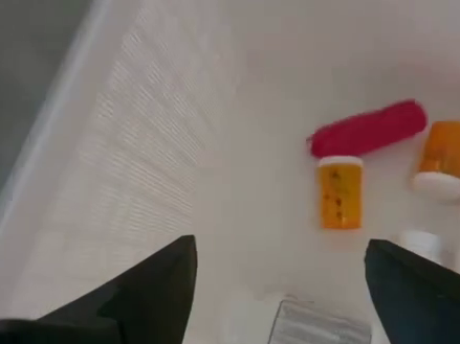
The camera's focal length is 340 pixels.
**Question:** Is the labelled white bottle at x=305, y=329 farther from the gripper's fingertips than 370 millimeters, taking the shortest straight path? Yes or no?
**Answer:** No

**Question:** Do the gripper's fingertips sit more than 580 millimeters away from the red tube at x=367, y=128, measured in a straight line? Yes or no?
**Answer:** No

